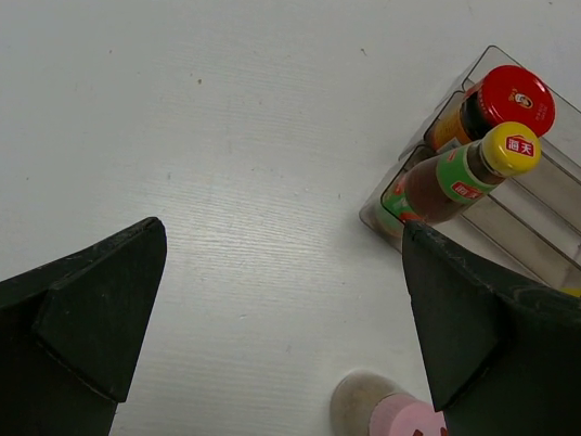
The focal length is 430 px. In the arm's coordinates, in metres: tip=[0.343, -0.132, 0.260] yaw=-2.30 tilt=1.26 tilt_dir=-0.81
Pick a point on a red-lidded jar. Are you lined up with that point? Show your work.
Red-lidded jar: at (508, 94)
Going straight down, the gripper lands at: (223, 295)
Gap right in the picture ≈ 0.202 m
Gap up in the picture ≈ 0.147 m
Picture right, in the arm's axes = (cos(yaw), sin(yaw)) = (cos(-2.30), sin(-2.30)) = (-0.666, -0.746)
Picture up, in the arm's axes = (-sin(yaw), cos(yaw)) = (0.746, -0.666)
Move = gap right × picture right + gap up × picture up = 0.202 × (-0.666, -0.746) + 0.147 × (0.746, -0.666) = (-0.025, -0.249) m
Goal = tip + move = (0.343, -0.132) + (-0.025, -0.249) = (0.318, -0.381) m
Distance to move = √((-0.025)² + (-0.249)²) = 0.250 m
Lined up (within 0.02 m)? 0.250 ≥ 0.02, so no
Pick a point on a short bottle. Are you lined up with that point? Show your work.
Short bottle: at (447, 183)
Going straight down, the gripper lands at: (223, 295)
Gap right in the picture ≈ 0.141 m
Gap up in the picture ≈ 0.068 m
Picture right, in the arm's axes = (cos(yaw), sin(yaw)) = (cos(-2.30), sin(-2.30)) = (-0.666, -0.746)
Picture up, in the arm's axes = (-sin(yaw), cos(yaw)) = (0.746, -0.666)
Move = gap right × picture right + gap up × picture up = 0.141 × (-0.666, -0.746) + 0.068 × (0.746, -0.666) = (-0.043, -0.150) m
Goal = tip + move = (0.343, -0.132) + (-0.043, -0.150) = (0.300, -0.282) m
Distance to move = √((-0.043)² + (-0.150)²) = 0.156 m
Lined up (within 0.02 m)? 0.156 ≥ 0.02, so no
